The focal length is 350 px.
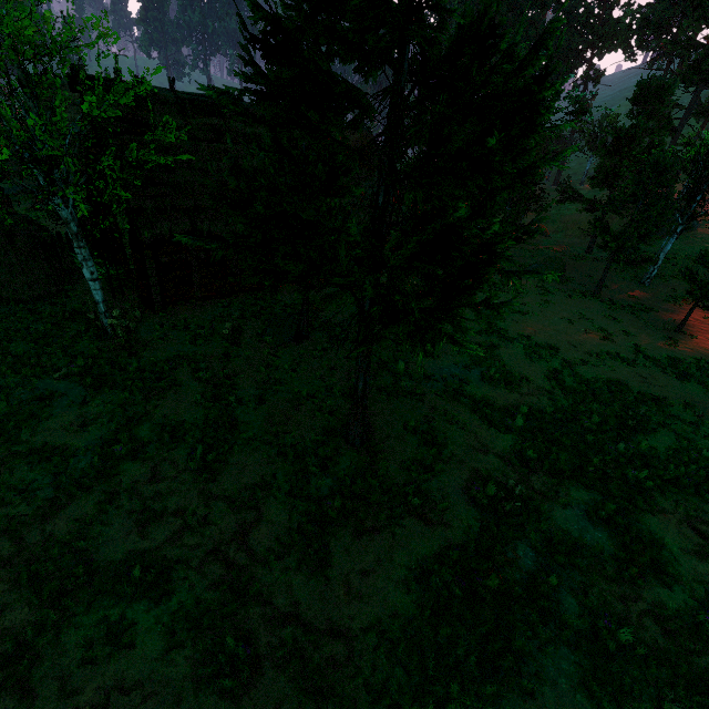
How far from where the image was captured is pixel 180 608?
6090mm

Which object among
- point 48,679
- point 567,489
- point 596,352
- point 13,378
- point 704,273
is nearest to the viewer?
point 48,679

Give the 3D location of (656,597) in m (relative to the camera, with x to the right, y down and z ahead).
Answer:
(5.77, 4.65, 6.78)

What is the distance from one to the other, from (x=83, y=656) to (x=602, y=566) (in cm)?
937

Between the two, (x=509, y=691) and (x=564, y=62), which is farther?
(x=564, y=62)

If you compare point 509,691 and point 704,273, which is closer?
point 509,691

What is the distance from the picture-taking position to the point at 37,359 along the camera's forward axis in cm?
1157

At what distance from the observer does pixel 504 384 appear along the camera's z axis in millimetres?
13609

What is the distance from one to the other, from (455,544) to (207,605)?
4.76 meters

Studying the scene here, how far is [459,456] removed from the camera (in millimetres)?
9219

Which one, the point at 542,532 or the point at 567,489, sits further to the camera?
the point at 567,489

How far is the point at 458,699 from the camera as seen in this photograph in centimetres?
530

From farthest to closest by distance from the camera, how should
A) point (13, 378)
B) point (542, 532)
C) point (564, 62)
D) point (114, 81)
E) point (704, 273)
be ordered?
point (564, 62), point (704, 273), point (13, 378), point (114, 81), point (542, 532)

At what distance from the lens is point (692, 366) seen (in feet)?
56.1

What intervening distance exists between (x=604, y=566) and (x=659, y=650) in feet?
4.47

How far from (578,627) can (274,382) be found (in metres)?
9.34

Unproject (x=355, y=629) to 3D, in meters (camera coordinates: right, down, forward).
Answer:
(0.01, 4.63, 5.96)

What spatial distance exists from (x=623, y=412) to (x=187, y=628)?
48.6 ft

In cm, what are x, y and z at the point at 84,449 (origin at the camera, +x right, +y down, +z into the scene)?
(-682, 240, 897)

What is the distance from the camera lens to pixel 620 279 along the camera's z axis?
92.9 ft

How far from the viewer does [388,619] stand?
19.9ft

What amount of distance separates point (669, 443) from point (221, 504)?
1404 centimetres

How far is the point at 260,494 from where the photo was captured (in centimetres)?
807
